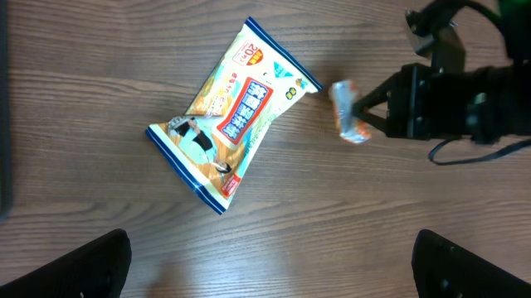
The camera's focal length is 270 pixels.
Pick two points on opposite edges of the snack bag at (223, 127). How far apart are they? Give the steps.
Physical span ≈ 21.8 cm
Edges: (180, 175), (290, 55)
Apparent span = sqrt((290 - 180)^2 + (175 - 55)^2) = 163 px
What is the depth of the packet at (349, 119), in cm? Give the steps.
Physical span ≈ 8.5 cm
Edges: (340, 81), (356, 143)
Apparent span = sqrt((356 - 340)^2 + (143 - 81)^2) = 64 px
Distance = focal length * physical span / apparent span = 270 * 8.5 / 64 = 35.9 cm
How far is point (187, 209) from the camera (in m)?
0.376
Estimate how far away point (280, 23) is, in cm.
38.6
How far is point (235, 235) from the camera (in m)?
0.394
